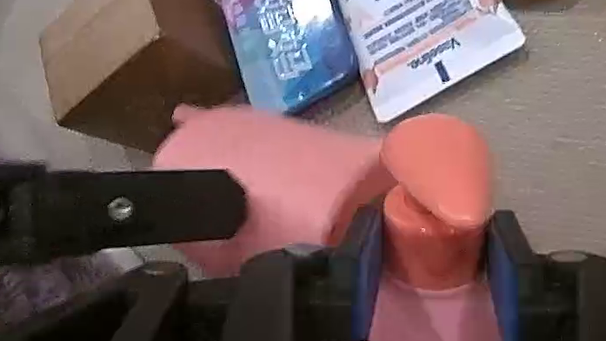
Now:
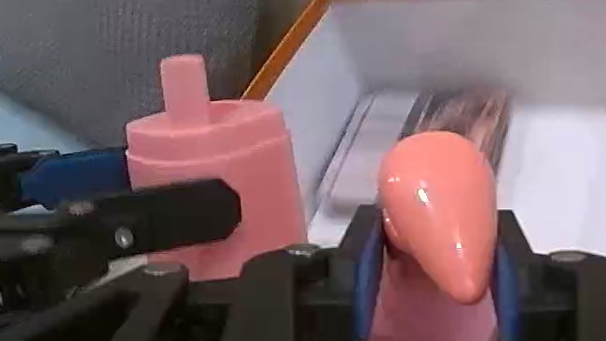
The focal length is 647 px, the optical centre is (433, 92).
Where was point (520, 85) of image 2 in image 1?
out of view
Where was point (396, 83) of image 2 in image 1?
out of view
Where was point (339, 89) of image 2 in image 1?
out of view
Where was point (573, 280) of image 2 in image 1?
on the gripper
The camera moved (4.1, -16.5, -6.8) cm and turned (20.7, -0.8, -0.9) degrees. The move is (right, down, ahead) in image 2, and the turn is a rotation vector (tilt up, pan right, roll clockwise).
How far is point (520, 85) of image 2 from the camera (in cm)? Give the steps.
Match in image 1: out of view, so can't triangulate
Estimated depth ≈ 44.2 cm
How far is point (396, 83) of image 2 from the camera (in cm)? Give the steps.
Match in image 1: out of view, so can't triangulate
Estimated depth ≈ 47.8 cm
